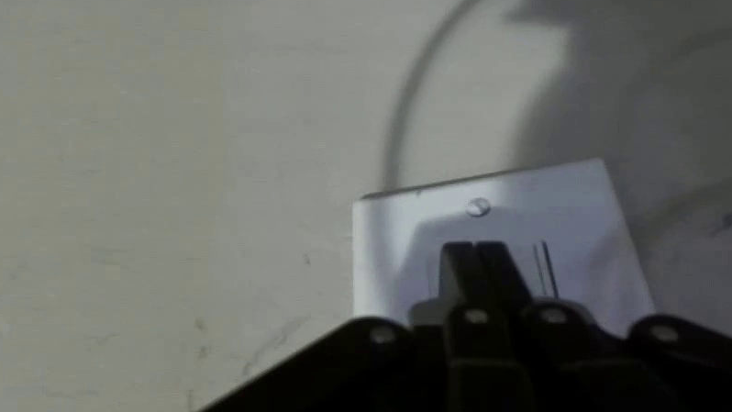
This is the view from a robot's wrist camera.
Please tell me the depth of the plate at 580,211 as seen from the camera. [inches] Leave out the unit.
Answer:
7.7
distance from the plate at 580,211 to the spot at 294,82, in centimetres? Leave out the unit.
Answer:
12.9
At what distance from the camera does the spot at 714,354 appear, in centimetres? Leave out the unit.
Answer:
11.4
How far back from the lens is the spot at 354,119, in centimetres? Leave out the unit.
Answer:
25.0
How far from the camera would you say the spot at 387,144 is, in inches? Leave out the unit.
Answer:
9.4
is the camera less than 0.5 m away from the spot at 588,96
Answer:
yes
